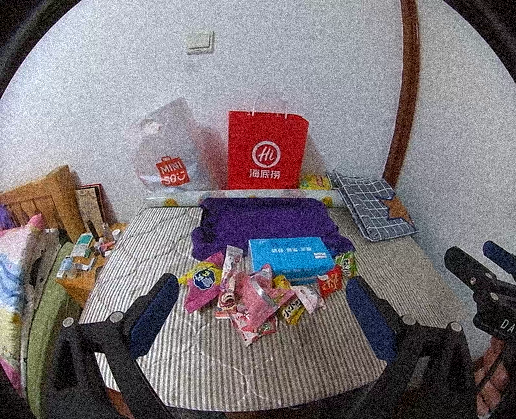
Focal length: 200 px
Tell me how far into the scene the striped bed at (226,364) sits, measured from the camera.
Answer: 22.9 cm.
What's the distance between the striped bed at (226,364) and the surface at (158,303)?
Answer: 22.9 cm.
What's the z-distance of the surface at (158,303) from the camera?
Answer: 7.8 cm.
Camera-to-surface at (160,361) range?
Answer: 21.1 cm.
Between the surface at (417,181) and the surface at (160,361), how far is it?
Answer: 93.8 cm.
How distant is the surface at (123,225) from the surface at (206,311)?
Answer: 71.1 cm.
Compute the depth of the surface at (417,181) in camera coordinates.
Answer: 60.2 cm.
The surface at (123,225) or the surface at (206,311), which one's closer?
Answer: The surface at (206,311).
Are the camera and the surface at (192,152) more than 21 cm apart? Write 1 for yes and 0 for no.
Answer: 1
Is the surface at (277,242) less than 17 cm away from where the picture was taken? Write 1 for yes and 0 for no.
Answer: 0
